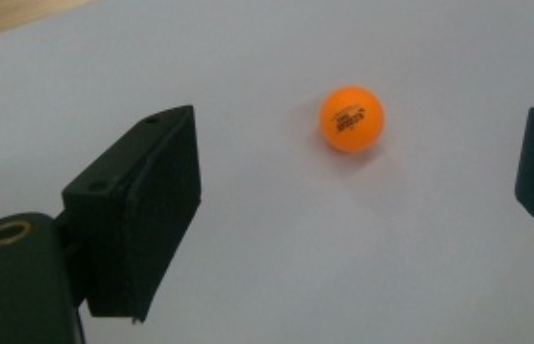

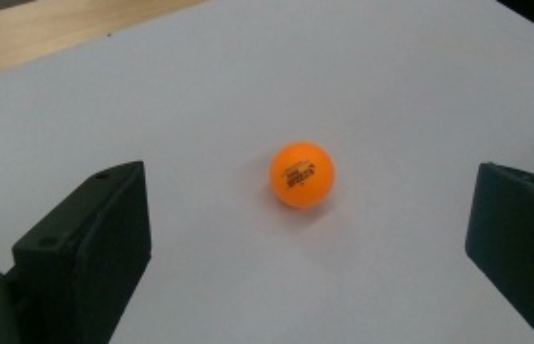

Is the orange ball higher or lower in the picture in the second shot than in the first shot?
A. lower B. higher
A
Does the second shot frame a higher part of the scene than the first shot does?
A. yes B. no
A
